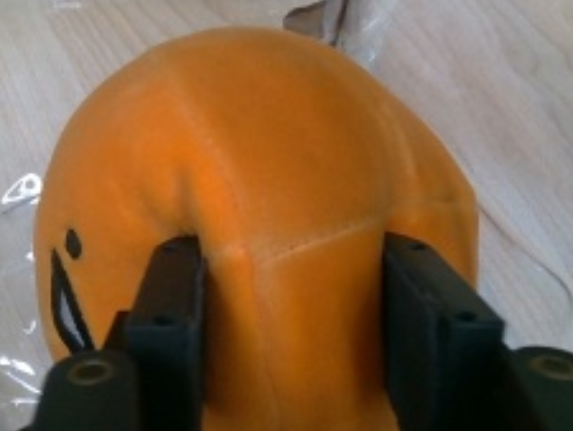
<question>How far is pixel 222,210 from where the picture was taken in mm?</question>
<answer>86 mm</answer>
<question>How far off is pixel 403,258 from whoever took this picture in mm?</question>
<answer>91 mm</answer>
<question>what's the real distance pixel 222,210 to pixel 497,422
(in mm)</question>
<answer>48 mm</answer>
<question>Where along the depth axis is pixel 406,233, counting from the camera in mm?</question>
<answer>102 mm</answer>
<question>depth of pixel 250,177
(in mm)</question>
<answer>87 mm</answer>
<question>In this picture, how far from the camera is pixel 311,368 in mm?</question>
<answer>86 mm</answer>
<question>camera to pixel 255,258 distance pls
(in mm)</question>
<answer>83 mm</answer>
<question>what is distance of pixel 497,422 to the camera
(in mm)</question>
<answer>73 mm</answer>
